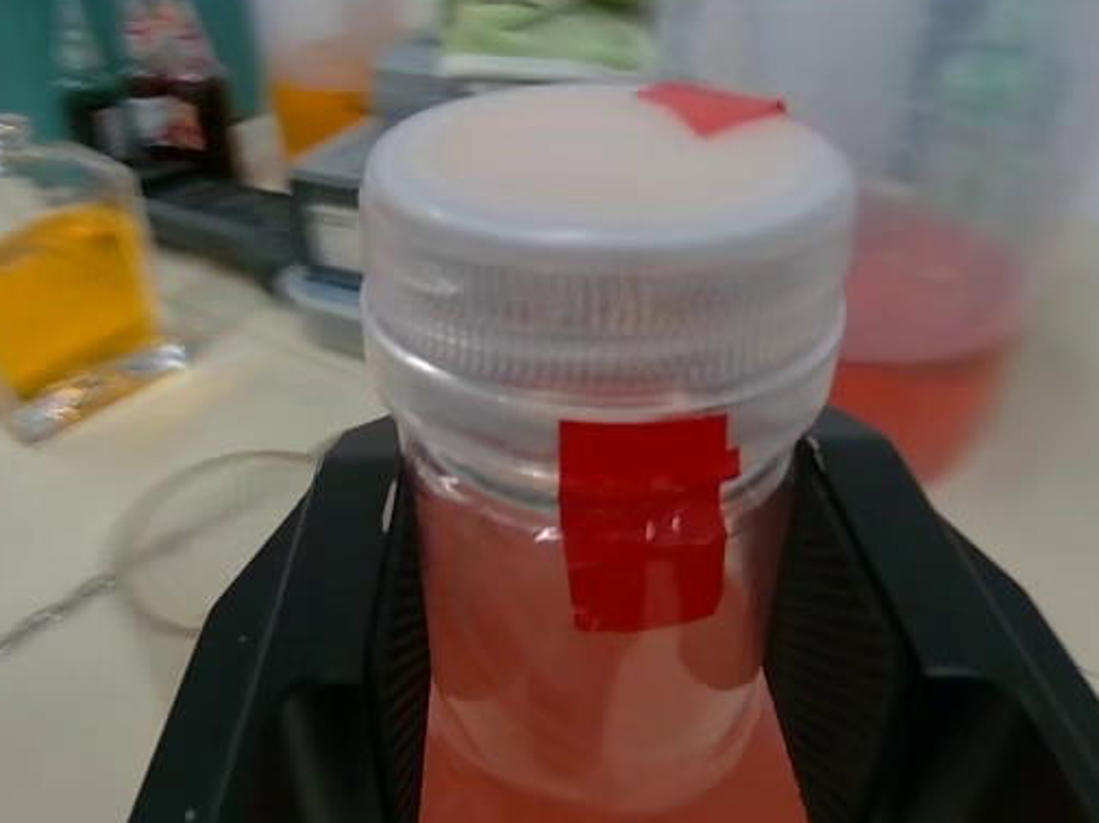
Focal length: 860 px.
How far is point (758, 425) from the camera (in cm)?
6.5
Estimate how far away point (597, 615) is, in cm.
6.9
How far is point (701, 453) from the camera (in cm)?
6.3
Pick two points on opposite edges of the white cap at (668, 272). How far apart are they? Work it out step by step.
Actual size ≈ 3.6 cm
Endpoints: (365, 279), (844, 269)
Size in the image = √((844 − 365)² + (279 − 269)²) = 479 px
